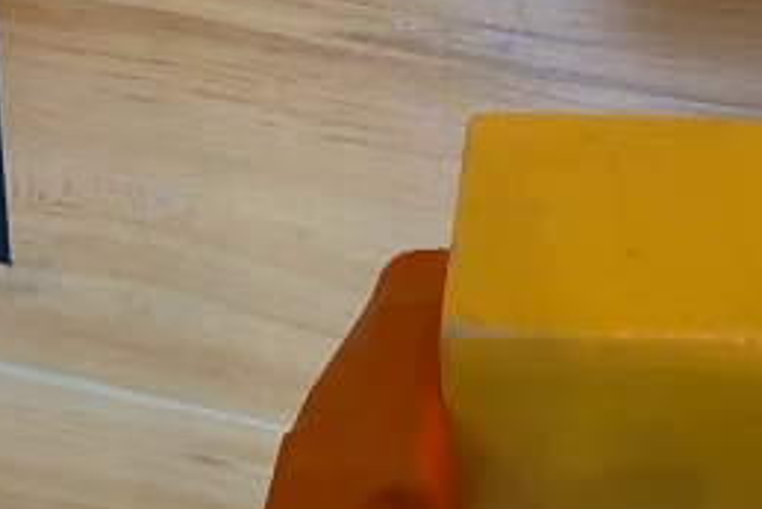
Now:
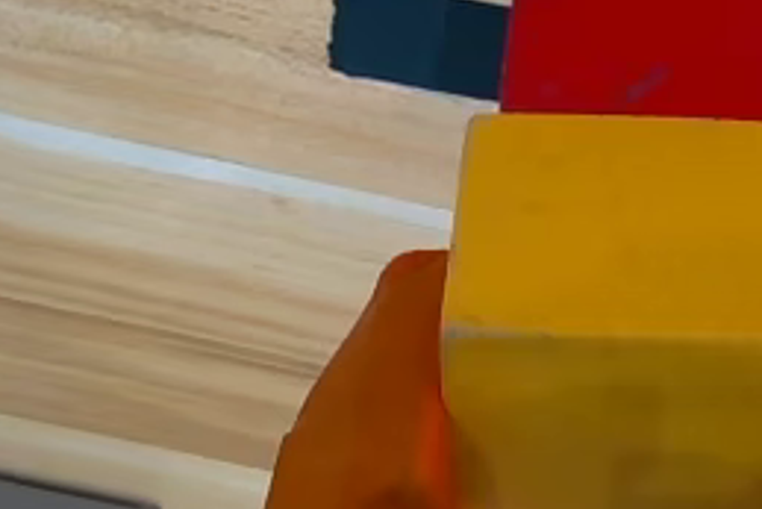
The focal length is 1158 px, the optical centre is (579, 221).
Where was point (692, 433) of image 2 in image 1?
moved
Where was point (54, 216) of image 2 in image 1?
out of view
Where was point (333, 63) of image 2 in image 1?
out of view
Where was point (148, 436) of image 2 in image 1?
out of view
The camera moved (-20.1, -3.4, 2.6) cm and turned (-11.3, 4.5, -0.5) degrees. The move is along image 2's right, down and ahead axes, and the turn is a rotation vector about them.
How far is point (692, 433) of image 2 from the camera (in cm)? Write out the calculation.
In image 1: it moved, so can't triangulate
Depth: about 11.9 cm
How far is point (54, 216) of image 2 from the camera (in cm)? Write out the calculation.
In image 1: out of view, so can't triangulate
Depth: about 24.4 cm
